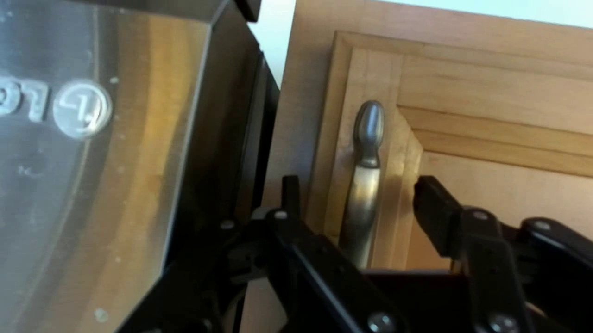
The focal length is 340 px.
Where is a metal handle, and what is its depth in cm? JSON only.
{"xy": [370, 132], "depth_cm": 16.9}
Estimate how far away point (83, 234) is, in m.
0.099
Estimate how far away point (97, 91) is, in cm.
10.3
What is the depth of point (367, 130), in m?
0.170
